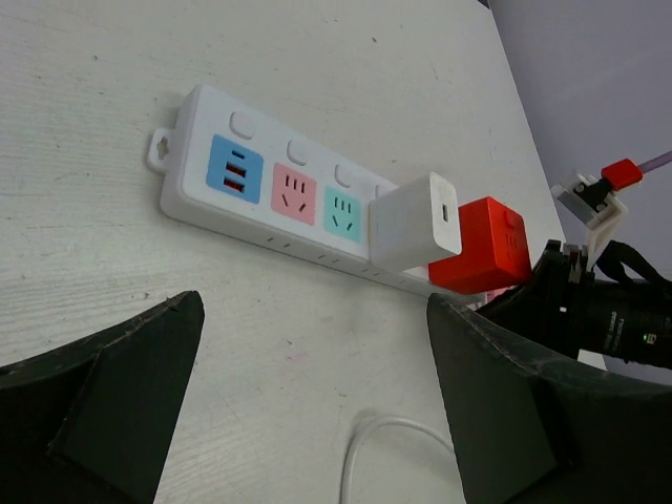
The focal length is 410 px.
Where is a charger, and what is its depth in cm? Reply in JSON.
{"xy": [410, 223], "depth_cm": 27.4}
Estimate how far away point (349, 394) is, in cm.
29.1
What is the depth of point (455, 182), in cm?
47.2
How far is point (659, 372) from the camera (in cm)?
63.6
